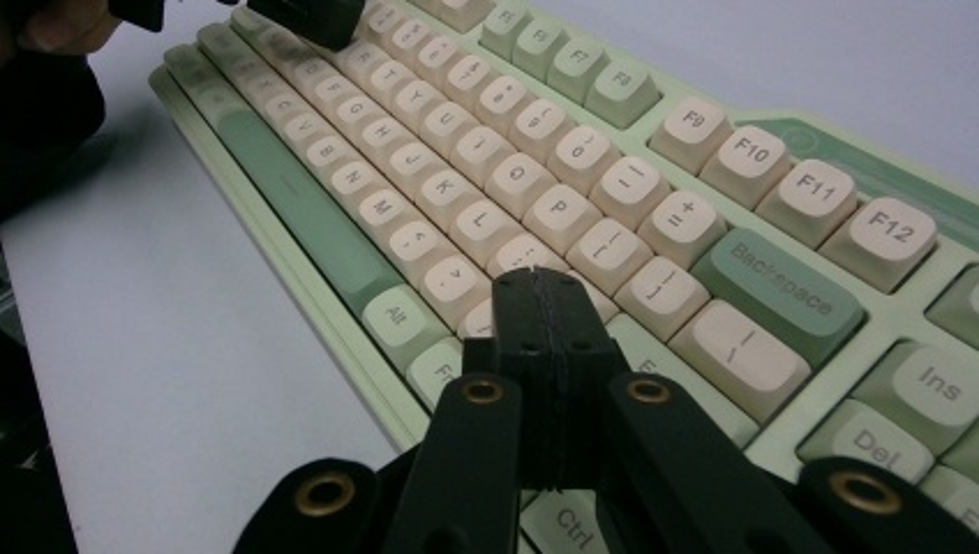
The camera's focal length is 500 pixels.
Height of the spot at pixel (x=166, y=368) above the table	0.0 centimeters
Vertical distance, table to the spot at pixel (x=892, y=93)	0.0 centimeters
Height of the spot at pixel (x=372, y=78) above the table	3.0 centimeters
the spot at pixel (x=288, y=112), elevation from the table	2.9 centimeters
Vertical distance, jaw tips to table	4.9 centimeters
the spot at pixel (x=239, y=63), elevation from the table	2.9 centimeters
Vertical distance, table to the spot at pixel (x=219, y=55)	2.9 centimeters
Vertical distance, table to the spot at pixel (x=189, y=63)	2.8 centimeters
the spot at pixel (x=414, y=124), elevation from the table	2.7 centimeters
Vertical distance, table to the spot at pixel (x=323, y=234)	2.7 centimeters
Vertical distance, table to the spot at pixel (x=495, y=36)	3.5 centimeters
